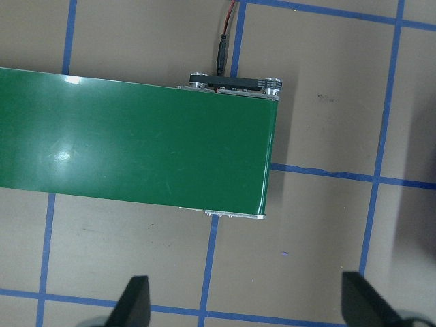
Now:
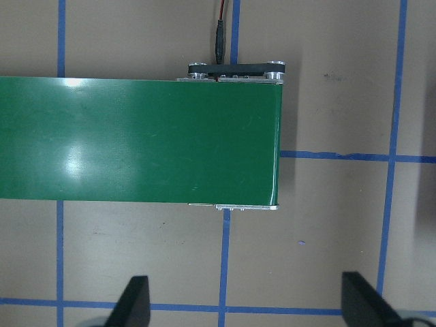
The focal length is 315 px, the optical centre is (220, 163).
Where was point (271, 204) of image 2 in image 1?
[258, 213]
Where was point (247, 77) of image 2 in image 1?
[245, 91]
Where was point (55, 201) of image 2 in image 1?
[47, 194]
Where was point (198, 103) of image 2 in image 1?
[197, 111]
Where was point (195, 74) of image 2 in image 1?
[196, 83]
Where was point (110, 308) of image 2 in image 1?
[92, 305]
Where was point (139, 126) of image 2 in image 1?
[137, 128]
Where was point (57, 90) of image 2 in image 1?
[61, 86]
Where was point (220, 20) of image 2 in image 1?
[224, 34]
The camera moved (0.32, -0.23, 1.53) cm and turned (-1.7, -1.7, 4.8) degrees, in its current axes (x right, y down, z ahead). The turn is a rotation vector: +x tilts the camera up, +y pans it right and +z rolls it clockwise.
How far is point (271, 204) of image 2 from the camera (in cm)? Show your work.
In image 1: (258, 213)
Lens distortion: small
Corrected for the turn = (258, 213) rotated by (1.7, 1.7, -4.8) degrees = (271, 200)
Shift in y = 200 - 204 = -4 px, too small to triangulate
Depth by eye ≈ 39.5 cm
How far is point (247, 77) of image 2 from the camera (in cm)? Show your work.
In image 1: (245, 91)
Lens distortion: small
Corrected for the turn = (245, 91) rotated by (1.7, 1.7, -4.8) degrees = (248, 79)
Shift in y = 79 - 77 = 2 px, too small to triangulate
Depth by eye ≈ 39.0 cm
